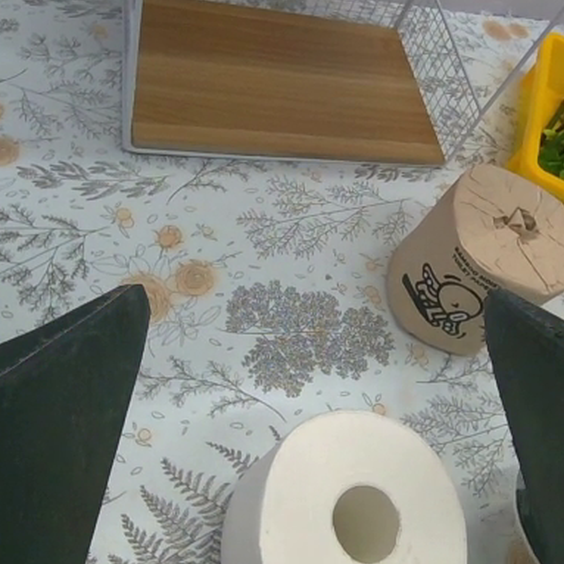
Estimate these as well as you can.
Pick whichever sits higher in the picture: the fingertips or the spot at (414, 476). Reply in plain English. The fingertips are higher in the picture.
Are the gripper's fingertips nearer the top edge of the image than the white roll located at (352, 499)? Yes.
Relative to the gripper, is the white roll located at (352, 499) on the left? No.
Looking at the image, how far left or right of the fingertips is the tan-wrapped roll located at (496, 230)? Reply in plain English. I need to move sideways to line up with the tan-wrapped roll located at (496, 230), and the move is 122 millimetres to the right.
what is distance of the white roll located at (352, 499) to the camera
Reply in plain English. The estimated depth of the white roll located at (352, 499) from the camera is 288 millimetres.
